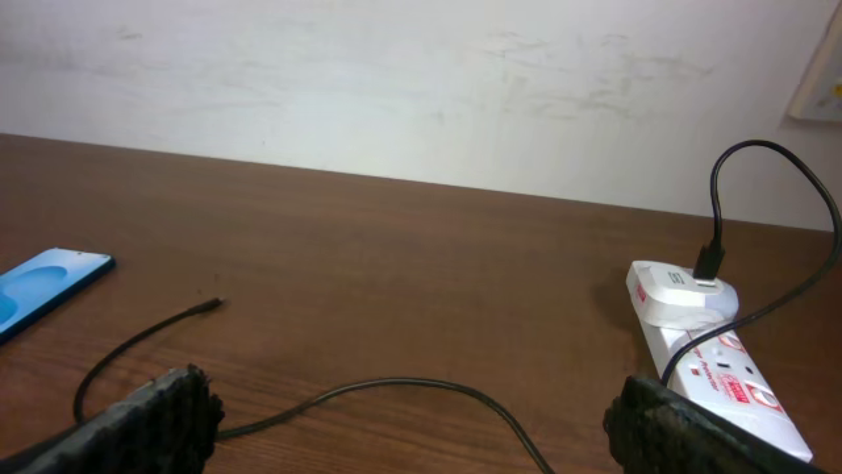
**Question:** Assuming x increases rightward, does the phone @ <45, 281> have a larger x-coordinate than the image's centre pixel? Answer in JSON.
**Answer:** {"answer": "no"}

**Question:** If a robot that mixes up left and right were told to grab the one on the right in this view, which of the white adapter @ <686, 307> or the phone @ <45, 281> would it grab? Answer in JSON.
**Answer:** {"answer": "the phone"}

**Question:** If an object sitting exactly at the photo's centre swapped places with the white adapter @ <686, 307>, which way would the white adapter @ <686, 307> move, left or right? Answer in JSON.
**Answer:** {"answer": "left"}

